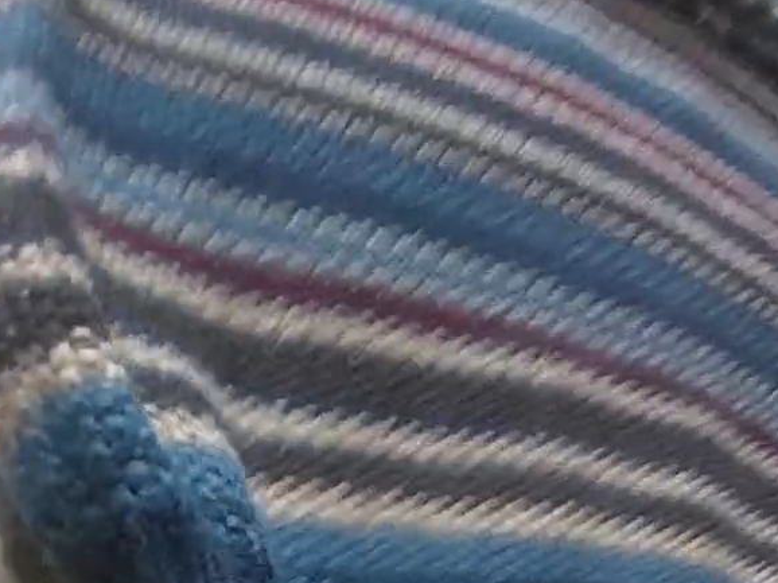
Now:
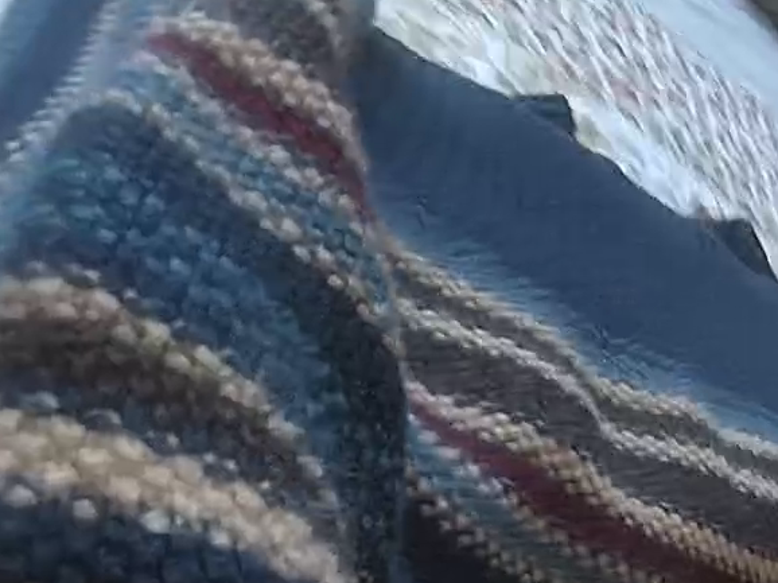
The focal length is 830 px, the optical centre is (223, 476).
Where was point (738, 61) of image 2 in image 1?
out of view
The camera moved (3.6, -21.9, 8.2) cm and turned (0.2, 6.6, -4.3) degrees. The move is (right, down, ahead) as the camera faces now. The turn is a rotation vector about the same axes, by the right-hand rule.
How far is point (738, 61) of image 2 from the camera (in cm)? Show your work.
Same point in image 1: out of view, so can't triangulate
Depth by eye ≈ 49.7 cm
